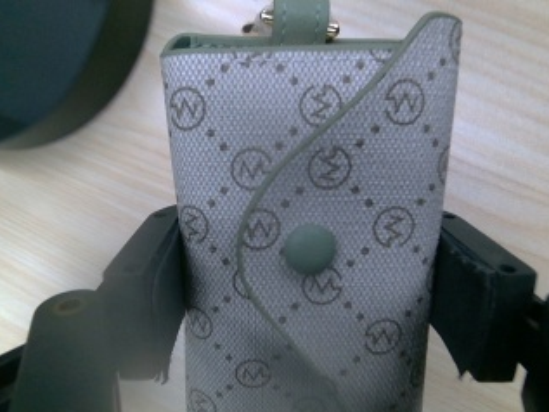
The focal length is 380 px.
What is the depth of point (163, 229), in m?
0.085
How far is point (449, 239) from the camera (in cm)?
8.2
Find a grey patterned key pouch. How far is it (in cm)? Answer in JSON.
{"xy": [310, 118], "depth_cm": 7.0}
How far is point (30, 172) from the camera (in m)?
0.180
